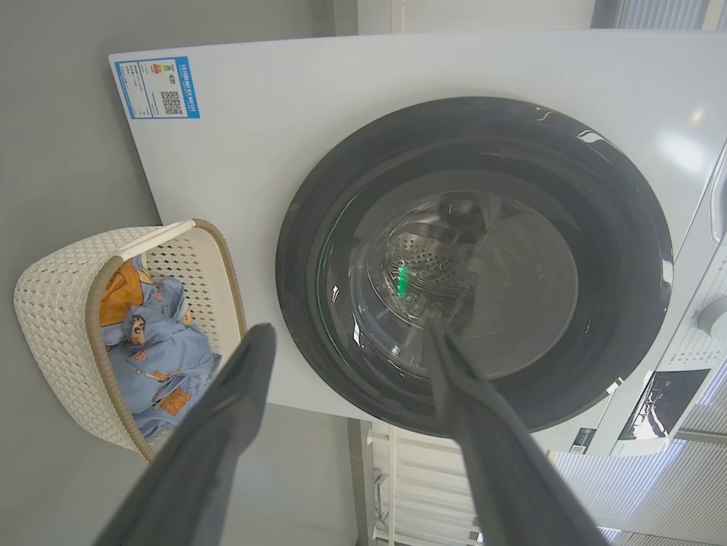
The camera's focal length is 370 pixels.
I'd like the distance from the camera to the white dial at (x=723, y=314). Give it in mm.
Approx. 411 mm
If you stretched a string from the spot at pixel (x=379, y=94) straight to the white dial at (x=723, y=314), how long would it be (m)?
Approx. 0.446 m
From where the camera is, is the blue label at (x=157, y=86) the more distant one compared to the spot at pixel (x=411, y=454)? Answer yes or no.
No
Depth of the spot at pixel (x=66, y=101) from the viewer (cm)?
Approx. 40.6 cm
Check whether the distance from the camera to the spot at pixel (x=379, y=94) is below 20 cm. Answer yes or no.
No
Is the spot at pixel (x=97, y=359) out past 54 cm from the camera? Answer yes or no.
No
